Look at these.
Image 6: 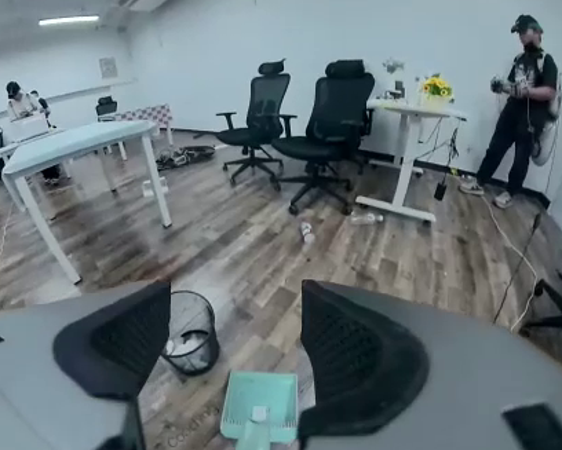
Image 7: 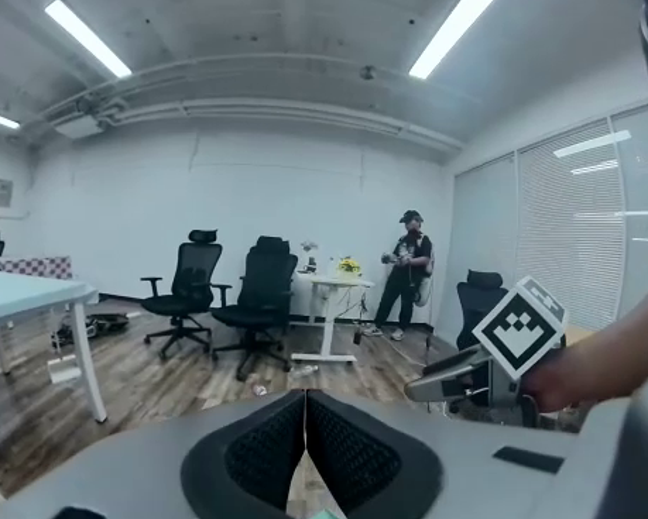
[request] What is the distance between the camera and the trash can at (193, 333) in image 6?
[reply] Approximately 0.82 meters.
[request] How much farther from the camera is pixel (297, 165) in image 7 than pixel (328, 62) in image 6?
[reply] 0.83 meters.
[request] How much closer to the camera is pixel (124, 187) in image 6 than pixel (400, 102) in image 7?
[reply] 0.80 meters.
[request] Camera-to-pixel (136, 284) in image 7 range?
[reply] Approximately 2.51 meters.
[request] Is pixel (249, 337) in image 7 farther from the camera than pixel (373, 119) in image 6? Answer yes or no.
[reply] No.
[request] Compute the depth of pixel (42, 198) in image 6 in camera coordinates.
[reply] Approximately 1.50 meters.
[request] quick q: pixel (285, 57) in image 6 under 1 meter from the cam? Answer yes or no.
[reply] No.
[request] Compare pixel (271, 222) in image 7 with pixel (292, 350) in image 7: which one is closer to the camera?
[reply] Pixel (292, 350) in image 7.
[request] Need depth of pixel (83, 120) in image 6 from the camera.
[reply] Approximately 3.18 meters.
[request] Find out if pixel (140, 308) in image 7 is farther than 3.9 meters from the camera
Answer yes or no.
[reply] No.
